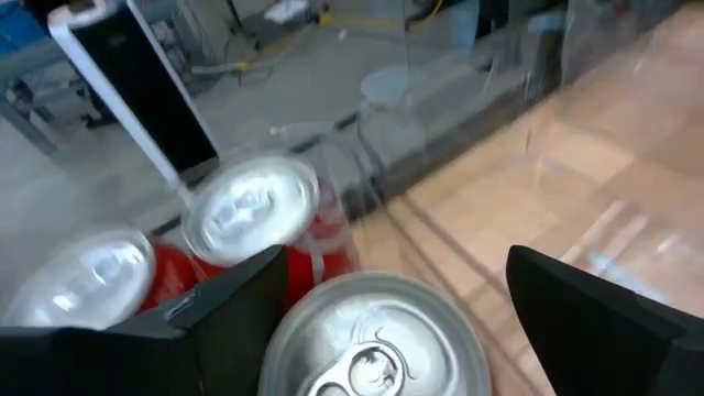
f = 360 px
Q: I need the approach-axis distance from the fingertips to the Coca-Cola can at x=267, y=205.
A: ~0.032 metres
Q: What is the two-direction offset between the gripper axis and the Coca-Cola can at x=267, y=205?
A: left: 0.044 metres; up: 0.007 metres
